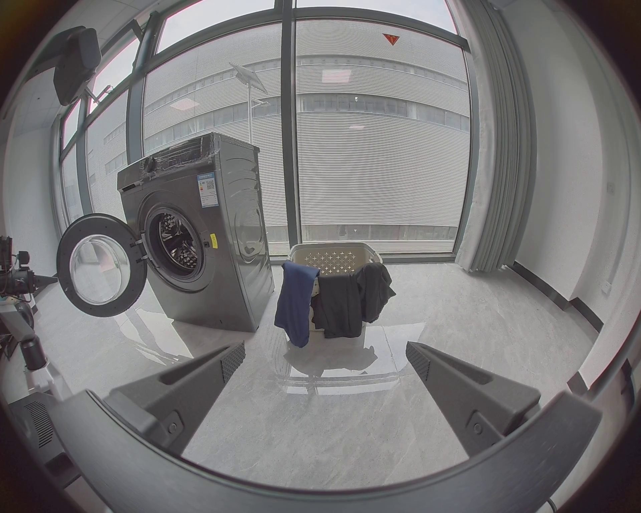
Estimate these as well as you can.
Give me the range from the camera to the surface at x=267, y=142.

1043 mm

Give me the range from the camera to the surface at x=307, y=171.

1168 mm

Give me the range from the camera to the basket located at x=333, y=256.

877 mm

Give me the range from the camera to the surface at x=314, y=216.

1312 mm

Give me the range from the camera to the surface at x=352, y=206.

1277 mm

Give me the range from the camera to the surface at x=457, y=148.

1039 mm

